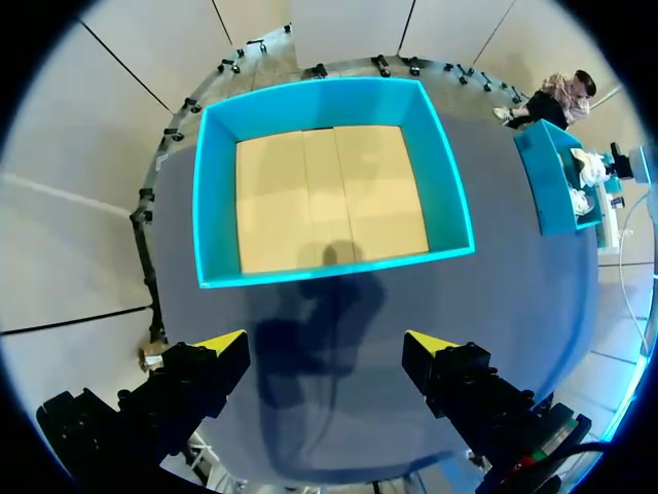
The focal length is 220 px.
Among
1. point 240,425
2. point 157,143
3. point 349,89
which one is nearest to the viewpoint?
point 349,89

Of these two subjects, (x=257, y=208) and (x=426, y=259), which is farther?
(x=257, y=208)

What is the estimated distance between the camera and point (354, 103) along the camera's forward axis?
0.32 metres

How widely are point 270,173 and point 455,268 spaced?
415 millimetres

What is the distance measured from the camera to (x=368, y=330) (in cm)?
38.1

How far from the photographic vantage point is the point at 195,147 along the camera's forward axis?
1.334ft

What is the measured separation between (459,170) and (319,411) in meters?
0.61

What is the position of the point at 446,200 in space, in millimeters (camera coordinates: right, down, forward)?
(183, -79, 291)

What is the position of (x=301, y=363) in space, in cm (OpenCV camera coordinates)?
(-4.9, 21.5, 37.9)

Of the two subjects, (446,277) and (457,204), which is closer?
(457,204)

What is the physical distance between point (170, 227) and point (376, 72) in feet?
5.80

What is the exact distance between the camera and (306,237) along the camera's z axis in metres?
0.39

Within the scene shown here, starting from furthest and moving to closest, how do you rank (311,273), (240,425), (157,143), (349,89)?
1. (157,143)
2. (240,425)
3. (349,89)
4. (311,273)

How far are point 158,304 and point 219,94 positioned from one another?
5.413 feet

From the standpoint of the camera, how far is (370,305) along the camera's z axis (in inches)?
15.12

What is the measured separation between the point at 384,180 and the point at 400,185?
0.112ft

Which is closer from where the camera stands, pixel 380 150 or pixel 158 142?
pixel 380 150

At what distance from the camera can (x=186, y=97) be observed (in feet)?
3.72

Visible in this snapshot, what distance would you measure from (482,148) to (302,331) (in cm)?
60.4

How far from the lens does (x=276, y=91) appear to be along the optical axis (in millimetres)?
269

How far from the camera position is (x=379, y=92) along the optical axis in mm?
292

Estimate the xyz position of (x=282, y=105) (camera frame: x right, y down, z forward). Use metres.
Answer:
(-0.077, -0.252, 0.307)

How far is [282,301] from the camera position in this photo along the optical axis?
38.6 cm
